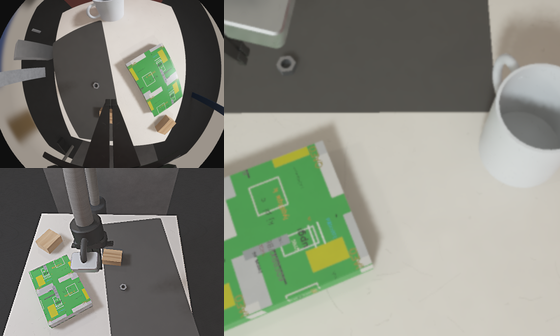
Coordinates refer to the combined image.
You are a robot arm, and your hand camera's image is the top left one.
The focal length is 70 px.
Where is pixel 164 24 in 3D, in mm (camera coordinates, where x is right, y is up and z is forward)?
(202, 230, 172)

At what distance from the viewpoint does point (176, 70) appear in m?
0.201

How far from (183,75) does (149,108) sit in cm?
19.3

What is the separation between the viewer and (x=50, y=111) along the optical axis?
1.541m

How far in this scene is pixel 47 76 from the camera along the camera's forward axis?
4.360 feet

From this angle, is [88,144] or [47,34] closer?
[88,144]

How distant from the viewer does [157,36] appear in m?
0.190

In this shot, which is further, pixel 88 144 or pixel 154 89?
pixel 88 144

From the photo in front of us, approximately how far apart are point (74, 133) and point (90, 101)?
0.252 metres

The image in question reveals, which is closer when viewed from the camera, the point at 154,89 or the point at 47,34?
the point at 154,89

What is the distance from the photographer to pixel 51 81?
4.365 ft

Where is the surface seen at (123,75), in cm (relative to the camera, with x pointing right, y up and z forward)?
(3.7, 2.7, 23.2)

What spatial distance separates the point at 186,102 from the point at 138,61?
183.5 cm

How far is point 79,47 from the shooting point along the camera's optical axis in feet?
0.762

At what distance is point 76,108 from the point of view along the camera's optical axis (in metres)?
0.281

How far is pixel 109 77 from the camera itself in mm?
239

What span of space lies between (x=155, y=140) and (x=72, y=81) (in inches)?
19.20

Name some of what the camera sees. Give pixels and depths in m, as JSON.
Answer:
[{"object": "mug", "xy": [108, 9], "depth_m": 0.137}, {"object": "block", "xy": [165, 124], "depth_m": 0.208}, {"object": "nut", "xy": [94, 85], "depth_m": 0.246}, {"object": "book", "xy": [156, 78], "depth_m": 0.191}]
